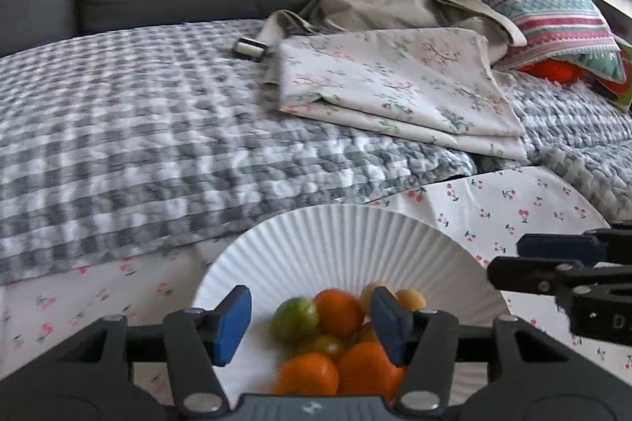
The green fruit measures 3 centimeters across.
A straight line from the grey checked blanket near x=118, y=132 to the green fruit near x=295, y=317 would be 23 centimeters long.
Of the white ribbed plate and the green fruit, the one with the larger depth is the white ribbed plate.
